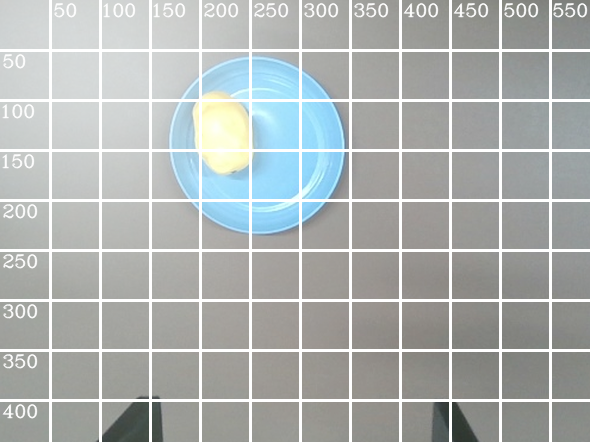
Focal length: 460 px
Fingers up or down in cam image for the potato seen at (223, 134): Up.
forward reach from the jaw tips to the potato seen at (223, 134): 351 millimeters.
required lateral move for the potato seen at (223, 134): Left.
